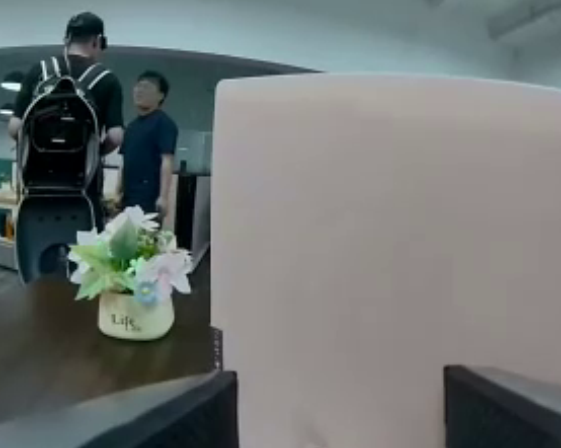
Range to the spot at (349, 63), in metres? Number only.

2.74

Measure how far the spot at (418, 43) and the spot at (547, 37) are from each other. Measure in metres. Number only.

1.53

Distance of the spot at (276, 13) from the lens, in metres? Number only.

2.61

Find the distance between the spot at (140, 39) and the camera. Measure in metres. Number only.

2.57

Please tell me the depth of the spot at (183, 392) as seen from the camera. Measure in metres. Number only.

0.07

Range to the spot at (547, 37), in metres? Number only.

2.24

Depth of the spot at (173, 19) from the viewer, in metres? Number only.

2.56

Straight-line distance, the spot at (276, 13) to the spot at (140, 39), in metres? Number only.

1.30

